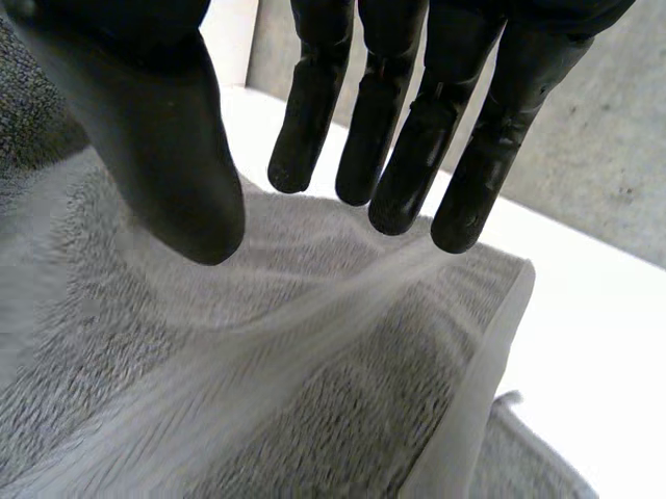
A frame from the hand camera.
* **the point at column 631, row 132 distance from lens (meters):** 0.541
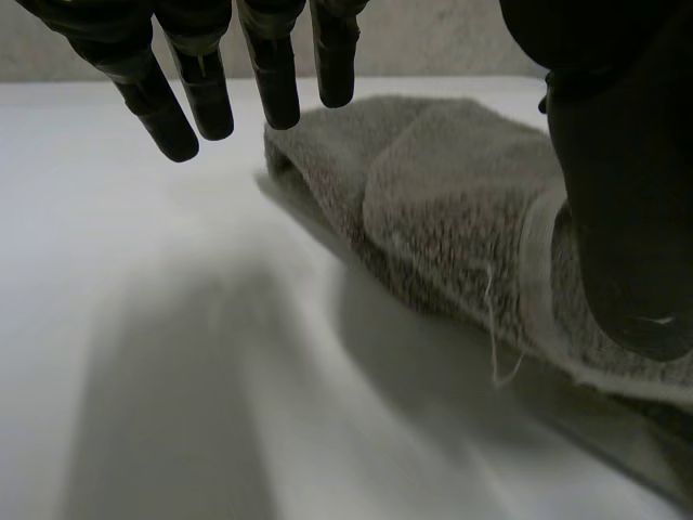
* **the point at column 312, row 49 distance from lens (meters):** 0.721
